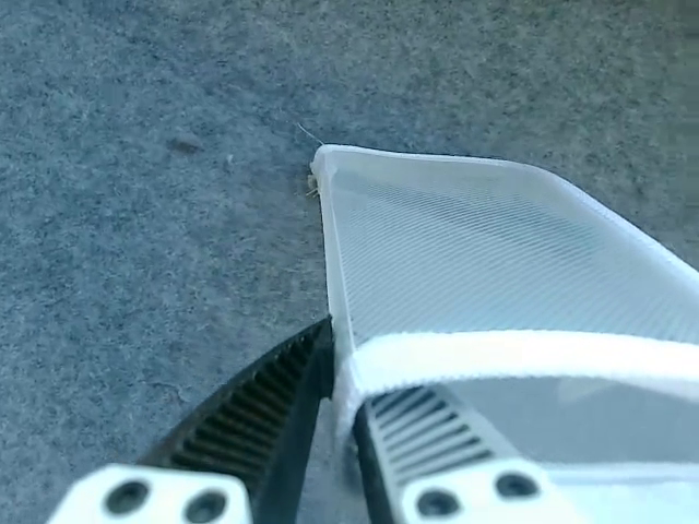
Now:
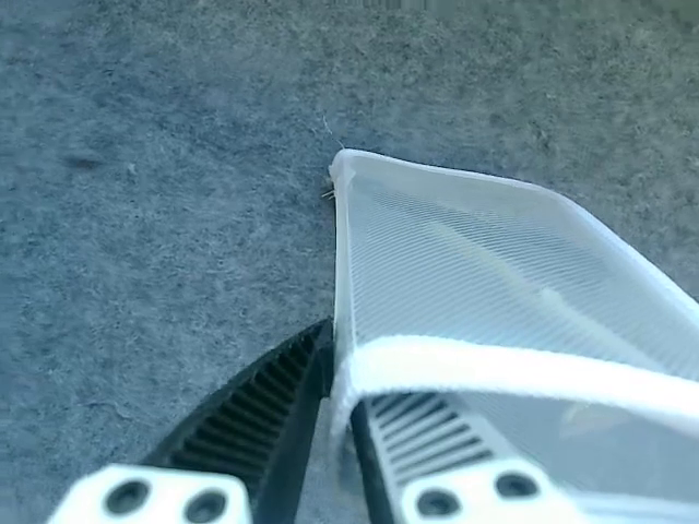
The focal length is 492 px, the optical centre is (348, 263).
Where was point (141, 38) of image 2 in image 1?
[248, 38]
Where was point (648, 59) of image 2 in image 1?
out of view
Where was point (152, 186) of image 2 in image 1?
[240, 182]
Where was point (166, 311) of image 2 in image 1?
[237, 305]
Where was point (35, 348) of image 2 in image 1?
[109, 322]
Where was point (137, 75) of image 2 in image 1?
[239, 74]
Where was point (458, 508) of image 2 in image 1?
on the gripper
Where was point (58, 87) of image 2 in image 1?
[164, 75]
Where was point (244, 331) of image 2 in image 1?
hidden
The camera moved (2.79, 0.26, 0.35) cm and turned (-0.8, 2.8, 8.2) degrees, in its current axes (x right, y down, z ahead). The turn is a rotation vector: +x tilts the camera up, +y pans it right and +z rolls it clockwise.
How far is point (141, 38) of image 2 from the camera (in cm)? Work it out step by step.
Same point in image 1: (248, 38)
Lens distortion: small
Without the rotation = (248, 38) rotated by (0.8, -2.8, -8.2) degrees = (190, 45)
Shift in x = 190 − 141 = 49 px
Pixels from centre = 190 − 348 = -158 px
Depth = (focal length × move right − pixels from centre × move ahead) ÷ shift = (492 × 2.79 − (-158) × 0.35) ÷ 49 = (1372.68 − (-55.3)) ÷ 49 = 1427.98 ÷ 49 = 29.1 cm
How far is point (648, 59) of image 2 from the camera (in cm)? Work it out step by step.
Same point in image 1: out of view, so can't triangulate
Depth by eye ≈ 31.2 cm
